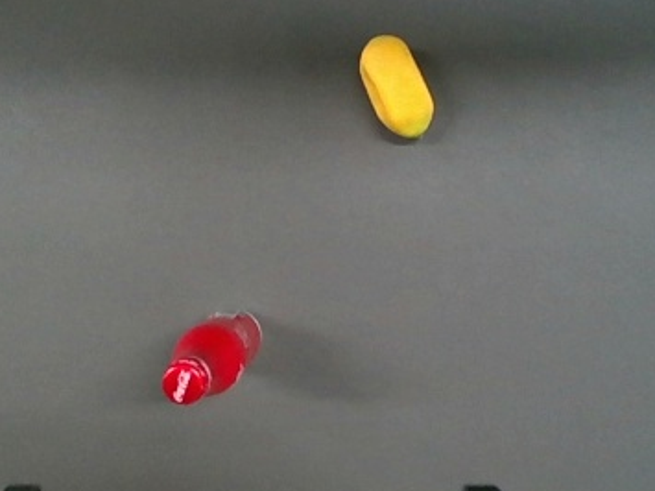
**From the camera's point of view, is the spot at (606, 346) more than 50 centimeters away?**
Yep.

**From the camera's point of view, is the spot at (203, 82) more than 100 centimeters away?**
Nope.

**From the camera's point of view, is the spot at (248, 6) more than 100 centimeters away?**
Nope.

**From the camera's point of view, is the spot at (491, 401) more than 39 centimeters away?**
Yep.

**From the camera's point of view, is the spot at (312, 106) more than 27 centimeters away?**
Yep.

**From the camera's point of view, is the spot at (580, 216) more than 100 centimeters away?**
Nope.

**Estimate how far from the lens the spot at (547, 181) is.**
62.5 centimeters.

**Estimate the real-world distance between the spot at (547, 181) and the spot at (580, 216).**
4.0 centimeters.

